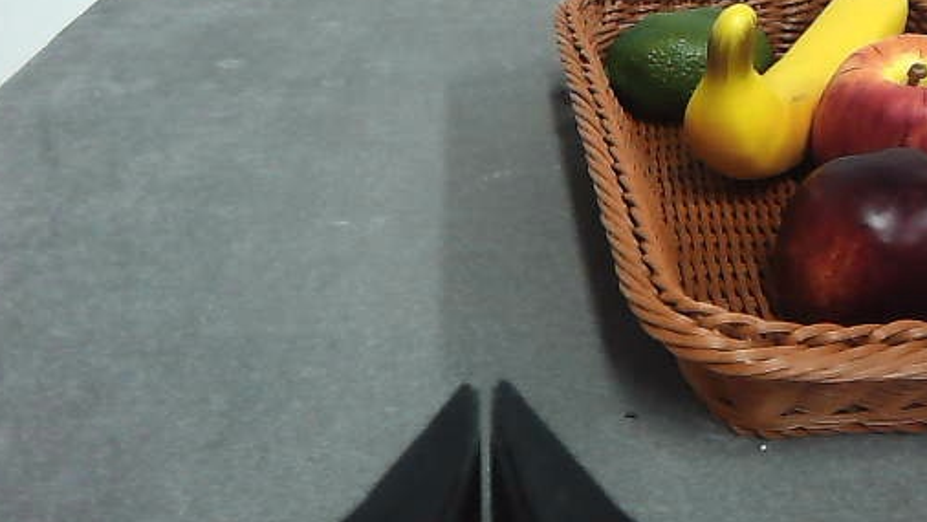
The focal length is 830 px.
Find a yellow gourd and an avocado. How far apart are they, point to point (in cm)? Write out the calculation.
Yellow gourd: at (742, 107), depth ≈ 32.2 cm
Avocado: at (680, 59), depth ≈ 40.3 cm
Gap across the image ≈ 3.3 cm
Depth gap = 40.3 − 32.2 = 8.1 cm
Total distance = √(gap across the image² + depth gap²) = √(3.3² + 8.1²) = 8.7 cm
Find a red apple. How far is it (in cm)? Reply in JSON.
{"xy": [911, 99], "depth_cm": 31.1}
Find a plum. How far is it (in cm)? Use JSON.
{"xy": [876, 237], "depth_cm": 25.6}
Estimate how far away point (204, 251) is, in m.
0.360
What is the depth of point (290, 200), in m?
0.394
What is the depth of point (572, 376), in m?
0.291
